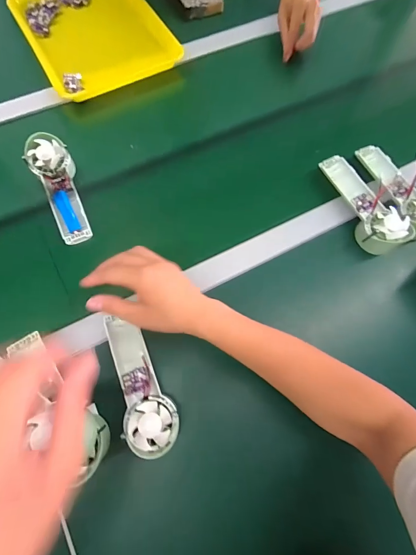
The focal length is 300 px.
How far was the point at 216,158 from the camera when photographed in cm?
56.0

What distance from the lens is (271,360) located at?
321 mm

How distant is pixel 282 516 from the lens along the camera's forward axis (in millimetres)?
361

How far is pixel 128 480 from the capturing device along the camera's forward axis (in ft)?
1.287

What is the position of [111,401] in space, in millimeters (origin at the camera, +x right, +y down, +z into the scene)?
(-136, 175, 419)

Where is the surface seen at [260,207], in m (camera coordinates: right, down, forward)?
(0.098, -0.132, 0.562)

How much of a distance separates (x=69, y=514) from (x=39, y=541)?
9.85 inches

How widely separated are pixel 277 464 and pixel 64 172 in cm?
51.8

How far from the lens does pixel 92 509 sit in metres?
0.363

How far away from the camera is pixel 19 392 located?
0.513 feet

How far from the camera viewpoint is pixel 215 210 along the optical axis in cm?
59.1

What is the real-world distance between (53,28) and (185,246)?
0.526 metres

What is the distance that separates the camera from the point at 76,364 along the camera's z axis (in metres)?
0.188

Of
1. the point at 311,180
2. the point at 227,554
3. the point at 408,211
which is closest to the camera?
the point at 227,554

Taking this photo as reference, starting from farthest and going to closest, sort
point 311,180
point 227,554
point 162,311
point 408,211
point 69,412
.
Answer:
1. point 311,180
2. point 408,211
3. point 227,554
4. point 162,311
5. point 69,412

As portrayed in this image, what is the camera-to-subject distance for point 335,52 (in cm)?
84.8

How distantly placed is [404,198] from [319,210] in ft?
0.443

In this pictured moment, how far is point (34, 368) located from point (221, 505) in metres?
0.349

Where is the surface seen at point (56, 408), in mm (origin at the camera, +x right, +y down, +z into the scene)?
(-89, 76, 172)

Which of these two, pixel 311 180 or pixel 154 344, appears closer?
pixel 154 344

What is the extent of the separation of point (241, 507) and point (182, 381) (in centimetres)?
17.1

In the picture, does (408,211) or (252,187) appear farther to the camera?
(252,187)
